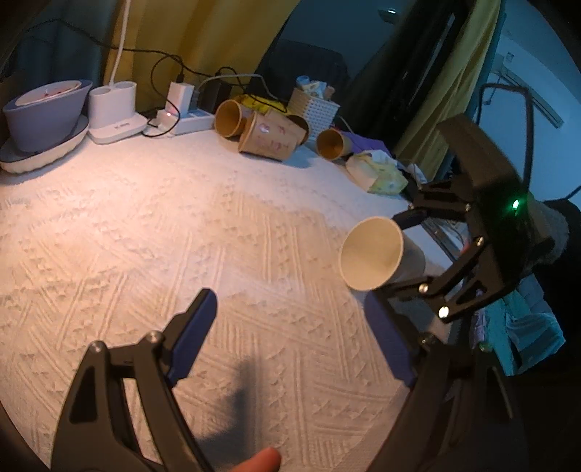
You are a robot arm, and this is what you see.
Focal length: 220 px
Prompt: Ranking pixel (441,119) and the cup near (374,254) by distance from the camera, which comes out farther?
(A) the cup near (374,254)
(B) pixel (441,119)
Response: B

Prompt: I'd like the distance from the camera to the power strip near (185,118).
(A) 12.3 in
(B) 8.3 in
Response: A

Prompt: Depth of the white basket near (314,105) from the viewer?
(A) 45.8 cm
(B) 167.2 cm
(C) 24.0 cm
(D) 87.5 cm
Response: A

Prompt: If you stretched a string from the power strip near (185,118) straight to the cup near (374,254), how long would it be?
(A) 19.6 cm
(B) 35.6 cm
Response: B

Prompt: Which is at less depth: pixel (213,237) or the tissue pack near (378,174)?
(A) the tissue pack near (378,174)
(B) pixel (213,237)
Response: B

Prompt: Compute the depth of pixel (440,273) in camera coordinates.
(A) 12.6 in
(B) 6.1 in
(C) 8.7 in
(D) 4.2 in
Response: A

